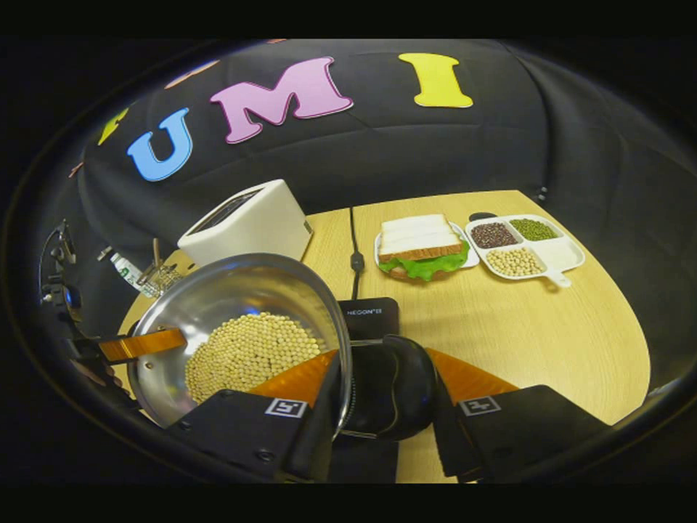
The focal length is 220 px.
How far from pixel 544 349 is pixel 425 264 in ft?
0.582

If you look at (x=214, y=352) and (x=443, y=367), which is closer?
(x=443, y=367)

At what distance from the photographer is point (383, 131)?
19.30 inches

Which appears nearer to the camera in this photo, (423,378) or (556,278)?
(423,378)

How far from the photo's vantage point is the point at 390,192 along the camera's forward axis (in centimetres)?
62.7

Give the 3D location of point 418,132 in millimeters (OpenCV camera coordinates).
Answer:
(172, -413, 478)

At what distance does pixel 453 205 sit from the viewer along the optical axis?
1.254 feet

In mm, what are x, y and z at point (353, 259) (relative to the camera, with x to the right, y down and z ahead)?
(6, -3, 299)

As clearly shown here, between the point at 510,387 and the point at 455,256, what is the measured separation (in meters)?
0.199

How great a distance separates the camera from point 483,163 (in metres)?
0.506

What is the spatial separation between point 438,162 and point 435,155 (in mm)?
26

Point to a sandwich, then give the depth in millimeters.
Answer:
(422, 245), 239 millimeters

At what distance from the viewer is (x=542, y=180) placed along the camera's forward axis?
1.578 feet

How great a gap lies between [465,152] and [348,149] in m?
0.340

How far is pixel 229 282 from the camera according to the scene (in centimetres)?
22.7

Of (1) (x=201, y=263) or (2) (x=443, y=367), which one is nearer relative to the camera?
(2) (x=443, y=367)

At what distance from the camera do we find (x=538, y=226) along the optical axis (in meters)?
0.253

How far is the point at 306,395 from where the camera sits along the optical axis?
0.261ft
